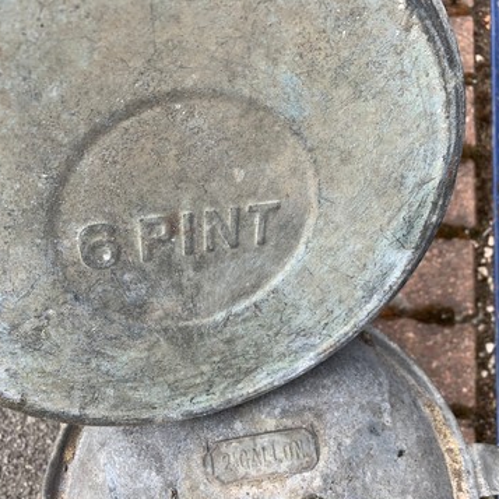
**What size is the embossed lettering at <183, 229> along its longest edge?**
75 millimeters or so.

